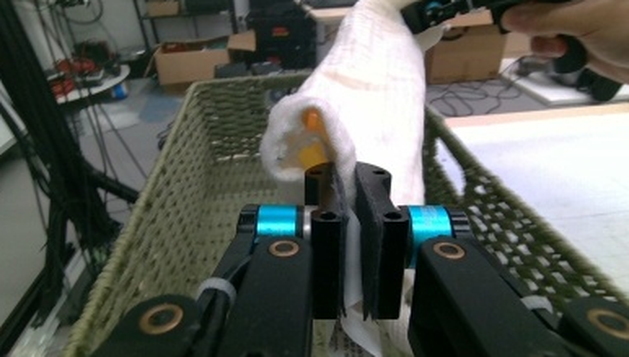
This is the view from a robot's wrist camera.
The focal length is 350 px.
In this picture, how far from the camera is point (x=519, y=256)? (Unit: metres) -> 0.23 m
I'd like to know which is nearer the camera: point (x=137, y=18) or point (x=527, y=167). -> point (x=527, y=167)
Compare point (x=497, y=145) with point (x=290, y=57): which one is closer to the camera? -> point (x=497, y=145)
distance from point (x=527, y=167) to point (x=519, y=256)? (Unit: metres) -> 0.30 m
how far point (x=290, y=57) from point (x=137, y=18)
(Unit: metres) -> 1.27 m
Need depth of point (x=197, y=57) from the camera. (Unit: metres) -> 2.40 m
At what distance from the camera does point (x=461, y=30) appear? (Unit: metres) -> 2.35 m
